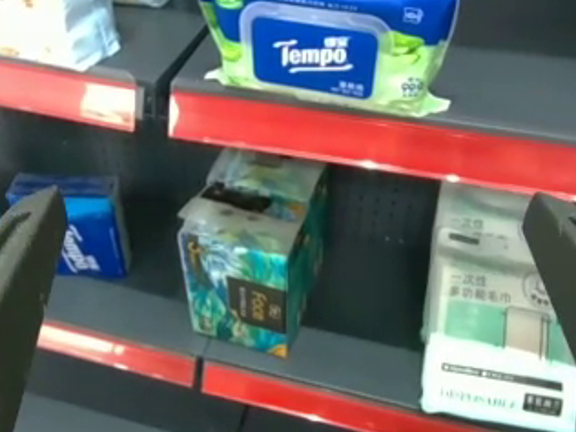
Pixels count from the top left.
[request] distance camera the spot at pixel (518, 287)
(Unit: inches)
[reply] 29.3
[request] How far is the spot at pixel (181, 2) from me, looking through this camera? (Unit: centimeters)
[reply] 63.4
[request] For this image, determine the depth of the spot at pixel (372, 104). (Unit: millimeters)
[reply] 472
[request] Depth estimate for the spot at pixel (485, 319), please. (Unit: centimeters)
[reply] 73.1
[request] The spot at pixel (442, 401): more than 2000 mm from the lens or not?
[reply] no
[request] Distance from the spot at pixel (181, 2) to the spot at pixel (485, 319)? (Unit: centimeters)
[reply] 50.4
